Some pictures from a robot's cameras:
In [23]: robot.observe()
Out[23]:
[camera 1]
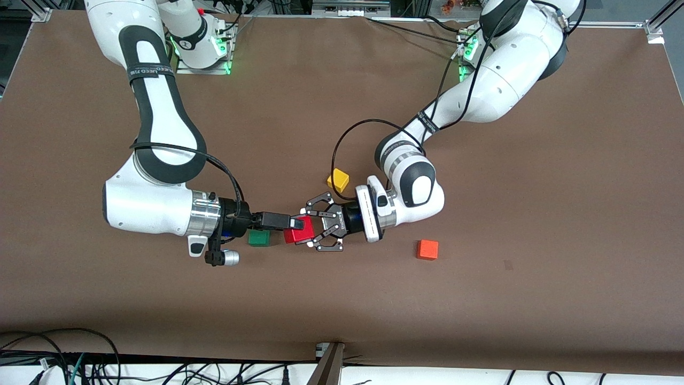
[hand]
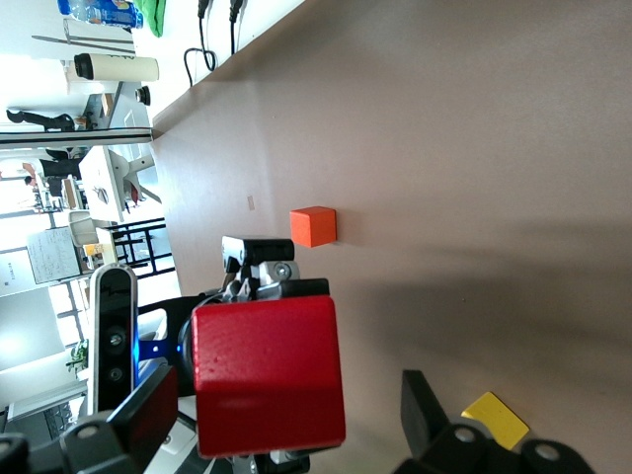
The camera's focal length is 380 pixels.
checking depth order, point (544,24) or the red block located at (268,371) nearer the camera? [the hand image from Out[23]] Closer: the red block located at (268,371)
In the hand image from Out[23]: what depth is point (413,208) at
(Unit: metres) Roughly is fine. That's 0.45 m.
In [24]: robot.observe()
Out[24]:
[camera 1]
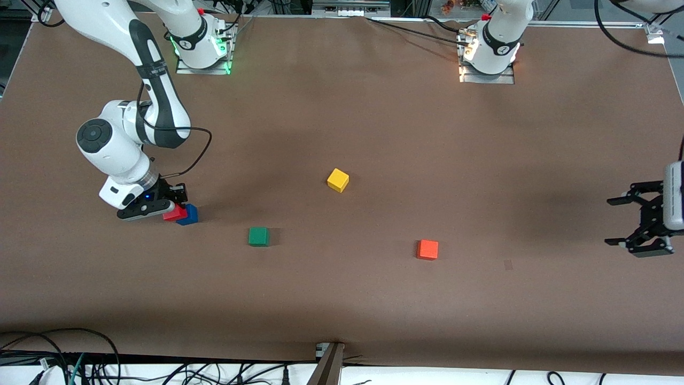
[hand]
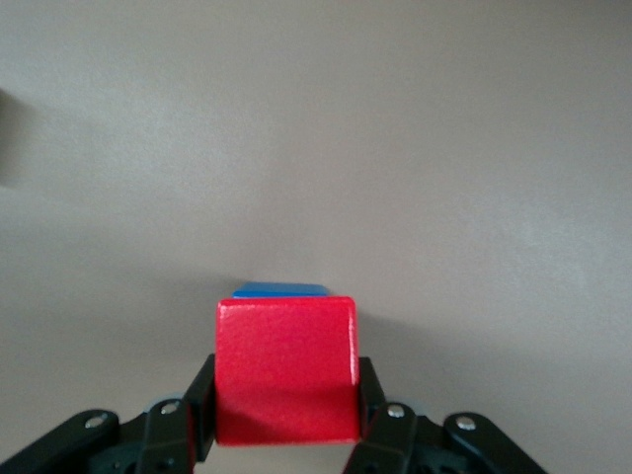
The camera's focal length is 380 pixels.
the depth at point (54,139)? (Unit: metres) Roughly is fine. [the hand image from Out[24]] 0.23 m, roughly.
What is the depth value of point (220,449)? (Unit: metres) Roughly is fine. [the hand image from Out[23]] About 0.13 m.
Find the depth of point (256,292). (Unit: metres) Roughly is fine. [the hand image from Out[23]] About 0.21 m.
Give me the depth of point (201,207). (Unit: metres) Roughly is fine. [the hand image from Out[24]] Its depth is about 0.23 m.
